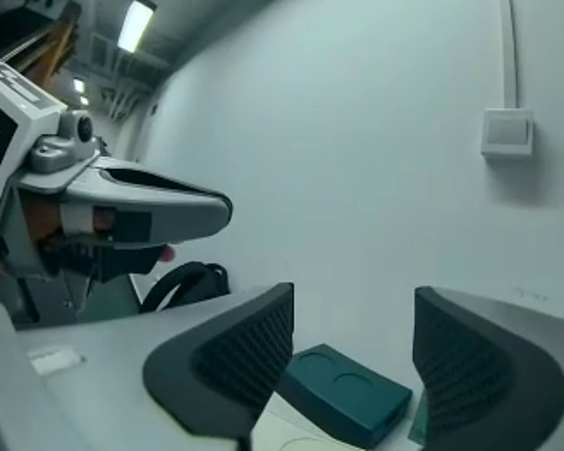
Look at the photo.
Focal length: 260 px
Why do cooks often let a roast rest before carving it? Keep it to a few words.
So it keeps its juices
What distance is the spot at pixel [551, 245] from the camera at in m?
0.273 m.
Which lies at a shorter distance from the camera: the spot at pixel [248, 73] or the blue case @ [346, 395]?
The blue case @ [346, 395].
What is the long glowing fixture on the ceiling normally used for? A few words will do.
Lighting up the room
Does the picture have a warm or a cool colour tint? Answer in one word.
Cool
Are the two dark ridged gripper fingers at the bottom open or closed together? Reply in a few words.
Open, with a gap between
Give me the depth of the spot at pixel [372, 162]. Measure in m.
0.552 m.
